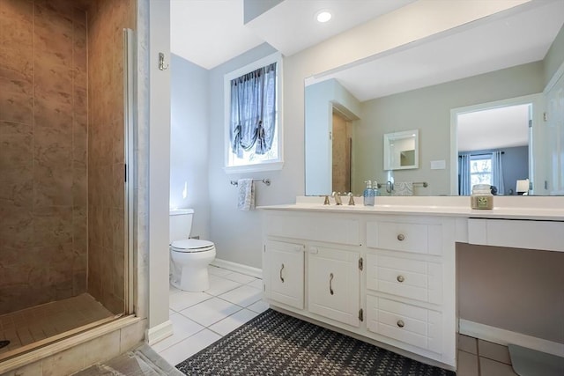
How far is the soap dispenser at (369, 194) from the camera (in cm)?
186.9
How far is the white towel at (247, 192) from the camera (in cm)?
261.5
